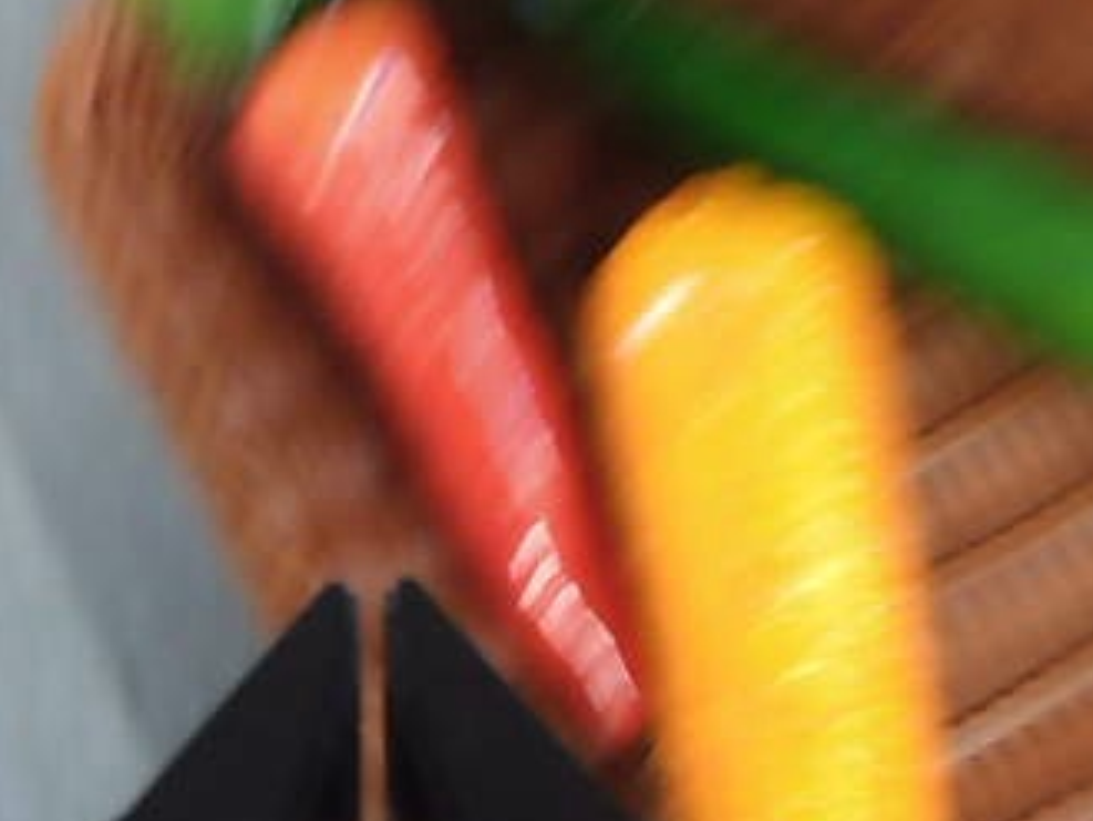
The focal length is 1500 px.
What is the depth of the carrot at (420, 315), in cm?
27.3
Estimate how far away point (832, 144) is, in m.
0.27
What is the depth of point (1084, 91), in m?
0.27
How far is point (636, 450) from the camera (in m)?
0.26
